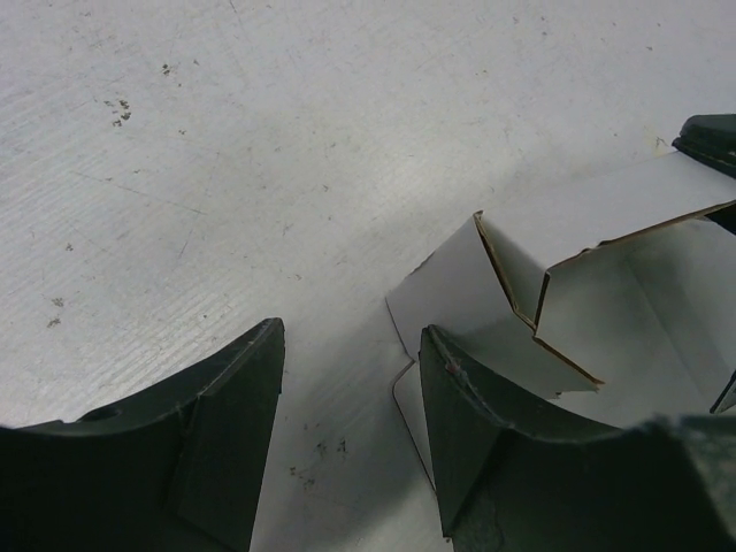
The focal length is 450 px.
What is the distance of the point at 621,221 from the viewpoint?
0.109 metres

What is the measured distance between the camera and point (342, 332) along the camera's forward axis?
17.4 centimetres

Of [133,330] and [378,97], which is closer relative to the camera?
[133,330]

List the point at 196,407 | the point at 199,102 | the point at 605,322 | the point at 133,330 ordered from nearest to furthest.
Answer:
the point at 196,407
the point at 133,330
the point at 199,102
the point at 605,322

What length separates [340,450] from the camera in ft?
0.539

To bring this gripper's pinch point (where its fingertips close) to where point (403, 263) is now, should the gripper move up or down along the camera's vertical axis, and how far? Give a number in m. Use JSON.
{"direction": "up", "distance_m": 0.024}

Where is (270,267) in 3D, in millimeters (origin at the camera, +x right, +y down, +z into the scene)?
(-36, -5, 173)

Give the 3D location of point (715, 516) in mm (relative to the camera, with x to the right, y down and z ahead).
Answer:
(23, 15, 29)

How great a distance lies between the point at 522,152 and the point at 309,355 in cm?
14.0

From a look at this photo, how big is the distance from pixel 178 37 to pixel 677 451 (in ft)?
0.704

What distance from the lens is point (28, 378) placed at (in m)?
0.144

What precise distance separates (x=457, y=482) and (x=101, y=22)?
0.208m

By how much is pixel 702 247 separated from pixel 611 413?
94 mm

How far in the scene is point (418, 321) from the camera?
0.519 ft

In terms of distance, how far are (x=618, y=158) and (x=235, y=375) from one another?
22.5 cm

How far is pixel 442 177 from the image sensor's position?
7.96 inches

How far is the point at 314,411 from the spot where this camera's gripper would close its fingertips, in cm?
3.7

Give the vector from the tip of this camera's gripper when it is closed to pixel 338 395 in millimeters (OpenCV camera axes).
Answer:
(-5, 25, 19)

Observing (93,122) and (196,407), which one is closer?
(196,407)

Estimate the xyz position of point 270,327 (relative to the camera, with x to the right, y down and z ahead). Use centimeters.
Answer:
(-2.9, 1.4, 13.9)

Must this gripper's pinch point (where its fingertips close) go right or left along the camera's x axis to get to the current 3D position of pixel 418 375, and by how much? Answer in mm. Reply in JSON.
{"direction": "right", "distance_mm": 26}

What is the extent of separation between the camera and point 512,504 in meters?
0.060

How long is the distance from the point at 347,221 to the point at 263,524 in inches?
4.55

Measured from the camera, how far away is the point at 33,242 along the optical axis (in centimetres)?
15.4

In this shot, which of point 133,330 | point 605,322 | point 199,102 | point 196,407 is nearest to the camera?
point 196,407

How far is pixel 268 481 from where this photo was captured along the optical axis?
156mm

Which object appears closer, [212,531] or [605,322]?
[212,531]
